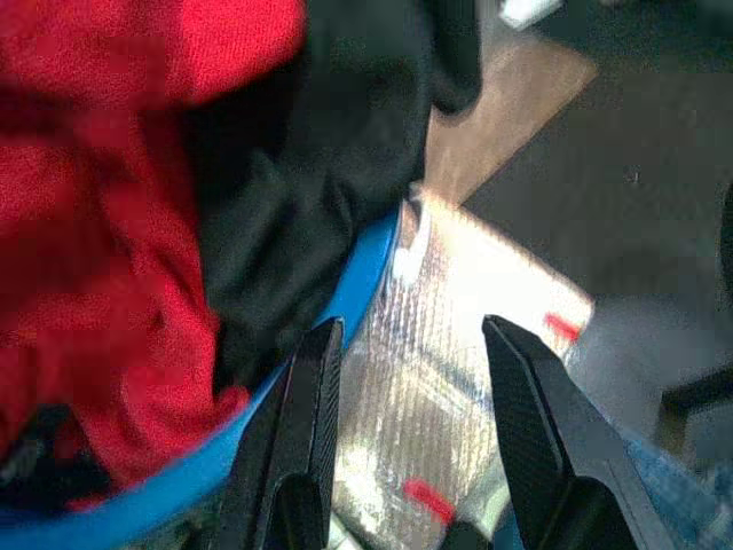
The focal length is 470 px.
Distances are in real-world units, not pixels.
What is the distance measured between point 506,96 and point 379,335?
626mm

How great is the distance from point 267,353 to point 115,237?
113 mm

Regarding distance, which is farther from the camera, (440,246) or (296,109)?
(440,246)

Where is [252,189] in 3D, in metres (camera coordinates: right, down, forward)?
(-0.048, -0.033, 0.190)

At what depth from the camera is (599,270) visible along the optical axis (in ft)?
2.374

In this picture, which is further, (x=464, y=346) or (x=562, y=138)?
(x=562, y=138)

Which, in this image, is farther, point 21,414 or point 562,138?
point 562,138

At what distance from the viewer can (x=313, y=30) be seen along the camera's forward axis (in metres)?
0.180

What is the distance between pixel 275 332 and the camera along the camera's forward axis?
168mm

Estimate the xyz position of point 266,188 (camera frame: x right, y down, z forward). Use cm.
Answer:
(-4.2, -3.3, 18.8)

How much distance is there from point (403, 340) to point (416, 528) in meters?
0.173

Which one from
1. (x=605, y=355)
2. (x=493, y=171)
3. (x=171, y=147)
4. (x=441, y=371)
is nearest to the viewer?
(x=171, y=147)

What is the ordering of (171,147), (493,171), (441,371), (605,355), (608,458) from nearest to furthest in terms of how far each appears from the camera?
(608,458), (171,147), (441,371), (605,355), (493,171)

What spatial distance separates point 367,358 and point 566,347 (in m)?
0.206

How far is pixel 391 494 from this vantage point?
16.87 inches

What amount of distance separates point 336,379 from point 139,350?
5.75 inches

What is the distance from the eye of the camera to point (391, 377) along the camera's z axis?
0.458m

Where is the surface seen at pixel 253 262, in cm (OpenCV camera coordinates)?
(-4.4, -0.3, 17.8)

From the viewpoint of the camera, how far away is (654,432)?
1.990 ft

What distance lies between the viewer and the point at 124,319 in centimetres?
23.4

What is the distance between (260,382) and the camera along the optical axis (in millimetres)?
173

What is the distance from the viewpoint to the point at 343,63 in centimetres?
17.9

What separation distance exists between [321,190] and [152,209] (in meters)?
0.080
